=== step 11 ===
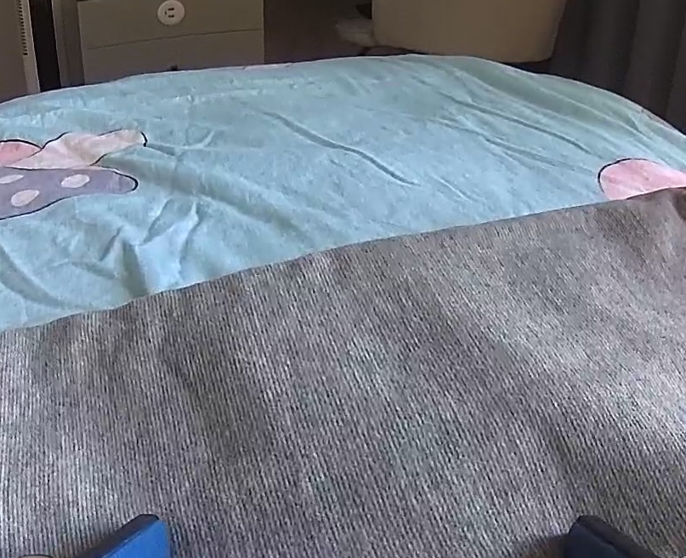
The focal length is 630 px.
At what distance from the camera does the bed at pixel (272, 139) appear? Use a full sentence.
In camera coordinates, the bed at pixel (272, 139) has a depth of 0.361 m.
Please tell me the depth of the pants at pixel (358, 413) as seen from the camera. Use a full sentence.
Judging by eye, the pants at pixel (358, 413) are 0.162 m from the camera.
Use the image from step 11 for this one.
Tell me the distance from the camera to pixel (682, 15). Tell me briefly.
Looking through the camera, pixel (682, 15) is about 1.083 m away.
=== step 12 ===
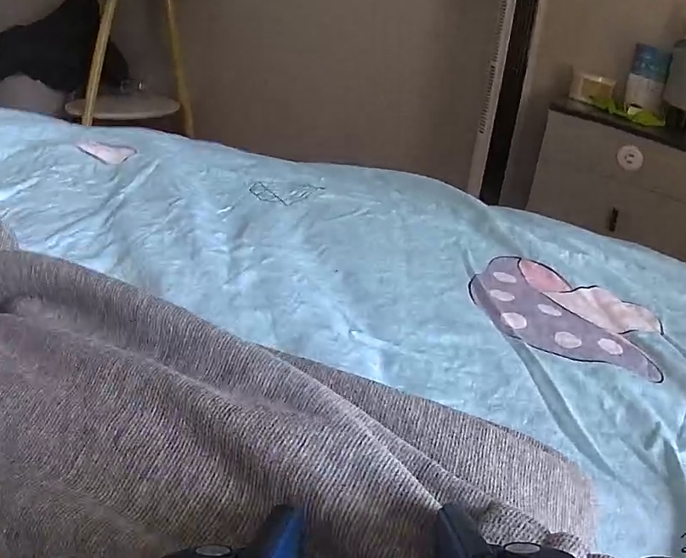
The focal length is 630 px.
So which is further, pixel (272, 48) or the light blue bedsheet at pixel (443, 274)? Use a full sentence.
Of pixel (272, 48) and the light blue bedsheet at pixel (443, 274), the camera is farther from pixel (272, 48).
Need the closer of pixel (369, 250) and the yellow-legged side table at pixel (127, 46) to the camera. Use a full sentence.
When pixel (369, 250) and the yellow-legged side table at pixel (127, 46) are compared by distance to the camera, the closer is pixel (369, 250).
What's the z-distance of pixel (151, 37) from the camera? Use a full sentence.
From where the picture was taken, pixel (151, 37) is about 1.982 m away.
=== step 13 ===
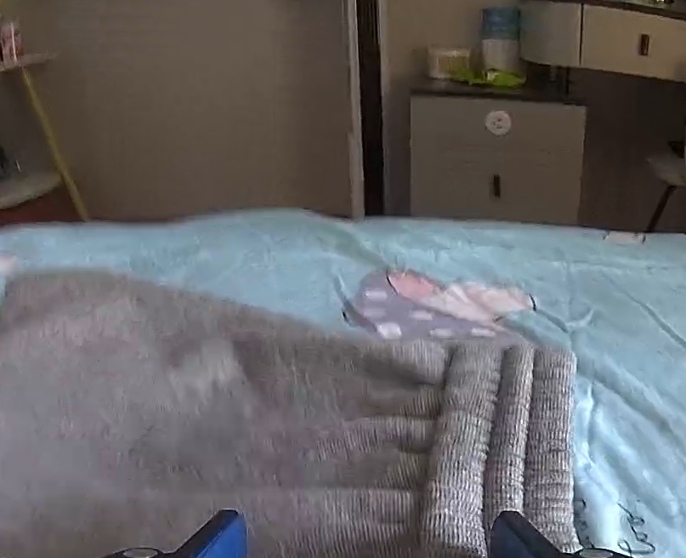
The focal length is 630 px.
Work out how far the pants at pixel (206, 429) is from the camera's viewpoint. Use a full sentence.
In this image, the depth of the pants at pixel (206, 429) is roughly 0.249 m.
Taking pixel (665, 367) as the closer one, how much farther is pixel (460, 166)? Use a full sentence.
The depth gap between pixel (665, 367) and the farther pixel (460, 166) is 1.034 m.
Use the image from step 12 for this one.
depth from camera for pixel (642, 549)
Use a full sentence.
From where the picture was taken, pixel (642, 549) is about 0.218 m away.
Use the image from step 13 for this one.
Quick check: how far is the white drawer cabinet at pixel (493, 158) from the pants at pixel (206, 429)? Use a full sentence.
The vector from the white drawer cabinet at pixel (493, 158) to the pants at pixel (206, 429) has a length of 1.231 m.
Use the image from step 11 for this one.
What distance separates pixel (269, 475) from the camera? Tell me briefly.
The distance between the lens and pixel (269, 475) is 0.146 m.
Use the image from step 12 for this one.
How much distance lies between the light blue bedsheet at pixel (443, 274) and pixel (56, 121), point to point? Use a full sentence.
The distance of the light blue bedsheet at pixel (443, 274) from pixel (56, 121) is about 0.496 m.
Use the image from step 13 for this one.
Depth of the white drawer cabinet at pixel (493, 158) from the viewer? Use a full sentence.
The camera sees the white drawer cabinet at pixel (493, 158) at a depth of 1.370 m.
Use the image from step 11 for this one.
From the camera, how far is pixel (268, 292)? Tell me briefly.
Pixel (268, 292) lies at roughly 0.201 m from the camera.
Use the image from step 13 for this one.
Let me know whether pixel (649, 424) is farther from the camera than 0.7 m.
Nope
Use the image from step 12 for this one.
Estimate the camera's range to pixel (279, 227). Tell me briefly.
From the lens, pixel (279, 227) is about 0.455 m away.
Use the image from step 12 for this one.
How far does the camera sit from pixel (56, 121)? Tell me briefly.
The z-distance from the camera to pixel (56, 121) is 0.661 m.
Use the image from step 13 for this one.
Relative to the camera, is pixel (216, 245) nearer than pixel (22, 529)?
Nope
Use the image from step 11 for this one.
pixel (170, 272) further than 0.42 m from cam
Nope
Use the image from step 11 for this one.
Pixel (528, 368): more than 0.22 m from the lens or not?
Nope
